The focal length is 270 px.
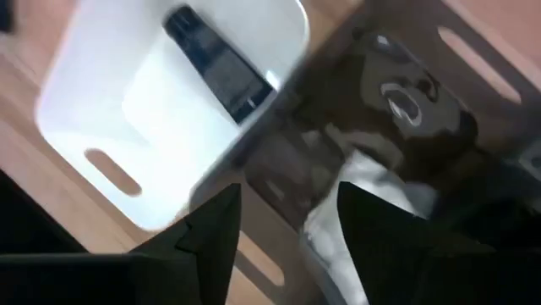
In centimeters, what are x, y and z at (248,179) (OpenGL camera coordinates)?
(-2.0, -2.7, -26.5)

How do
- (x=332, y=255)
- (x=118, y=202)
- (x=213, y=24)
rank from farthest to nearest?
(x=213, y=24)
(x=118, y=202)
(x=332, y=255)

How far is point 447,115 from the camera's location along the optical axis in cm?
20.8

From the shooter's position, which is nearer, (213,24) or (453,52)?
(453,52)

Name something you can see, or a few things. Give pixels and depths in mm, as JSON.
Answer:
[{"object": "black tube", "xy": [215, 63], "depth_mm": 226}, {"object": "white packet", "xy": [329, 241], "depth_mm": 195}]

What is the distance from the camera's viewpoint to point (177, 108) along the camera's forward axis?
0.27 meters

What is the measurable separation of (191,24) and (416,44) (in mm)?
173

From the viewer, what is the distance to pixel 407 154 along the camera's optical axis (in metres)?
0.22

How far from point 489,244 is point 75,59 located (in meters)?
0.31

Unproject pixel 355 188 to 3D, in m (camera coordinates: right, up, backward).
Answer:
(0.031, -0.013, -0.097)

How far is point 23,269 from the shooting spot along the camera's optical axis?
33 mm

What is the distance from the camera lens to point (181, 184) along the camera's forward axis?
0.861ft

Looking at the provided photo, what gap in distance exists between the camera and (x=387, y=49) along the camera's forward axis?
8.22 inches

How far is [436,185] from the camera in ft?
0.73

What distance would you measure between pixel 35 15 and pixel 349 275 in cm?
39.0

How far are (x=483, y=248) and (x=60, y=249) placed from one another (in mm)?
457

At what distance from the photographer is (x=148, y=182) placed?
24.5cm

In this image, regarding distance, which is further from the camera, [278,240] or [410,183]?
[278,240]
